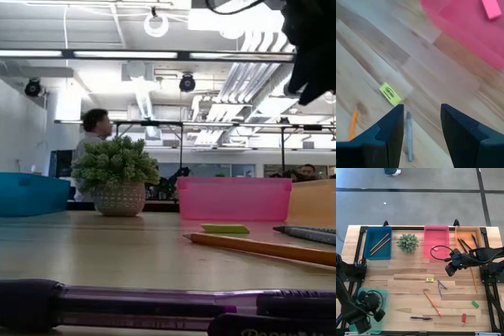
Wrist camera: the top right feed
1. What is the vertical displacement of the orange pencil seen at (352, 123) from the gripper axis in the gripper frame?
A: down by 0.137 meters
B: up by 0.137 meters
A
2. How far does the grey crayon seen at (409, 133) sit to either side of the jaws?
Left by 0.011 meters.
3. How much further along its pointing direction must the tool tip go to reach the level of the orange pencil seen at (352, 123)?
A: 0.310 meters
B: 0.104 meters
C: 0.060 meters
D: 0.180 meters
D
